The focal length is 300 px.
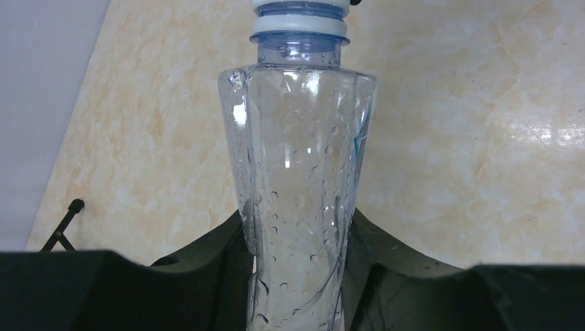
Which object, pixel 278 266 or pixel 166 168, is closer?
pixel 278 266

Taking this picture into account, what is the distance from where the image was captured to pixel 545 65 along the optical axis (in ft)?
0.69

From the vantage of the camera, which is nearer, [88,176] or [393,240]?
[393,240]

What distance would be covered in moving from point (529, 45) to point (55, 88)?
2.181ft

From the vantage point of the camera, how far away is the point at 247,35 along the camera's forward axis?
0.37 metres

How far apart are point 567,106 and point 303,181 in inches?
8.64

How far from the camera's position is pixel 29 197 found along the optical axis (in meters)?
0.51

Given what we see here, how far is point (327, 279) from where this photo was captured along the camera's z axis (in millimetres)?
98

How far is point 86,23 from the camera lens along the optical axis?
549 mm

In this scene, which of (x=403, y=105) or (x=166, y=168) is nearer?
(x=403, y=105)

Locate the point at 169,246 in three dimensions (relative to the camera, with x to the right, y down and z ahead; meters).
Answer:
(-0.143, 0.094, 0.350)

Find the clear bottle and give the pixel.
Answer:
(297, 173)

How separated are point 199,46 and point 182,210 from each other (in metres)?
0.22

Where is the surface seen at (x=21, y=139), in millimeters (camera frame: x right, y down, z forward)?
(-443, -42, 494)

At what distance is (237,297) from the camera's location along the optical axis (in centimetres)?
9.6

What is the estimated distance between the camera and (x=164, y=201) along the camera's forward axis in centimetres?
37.2

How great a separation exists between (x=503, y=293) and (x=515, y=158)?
0.702 feet

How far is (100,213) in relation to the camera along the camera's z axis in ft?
1.42
